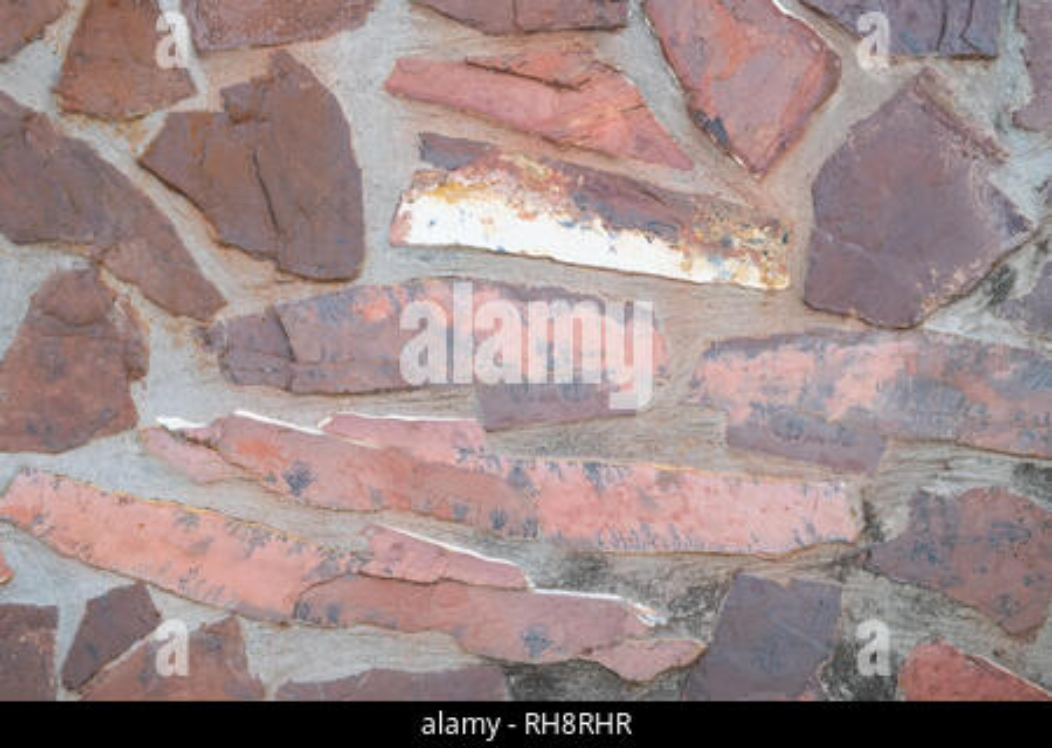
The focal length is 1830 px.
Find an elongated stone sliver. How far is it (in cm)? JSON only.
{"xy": [583, 218], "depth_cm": 125.1}
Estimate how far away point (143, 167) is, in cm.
123.6
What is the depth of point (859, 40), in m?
1.255
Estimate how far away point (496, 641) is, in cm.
127.0
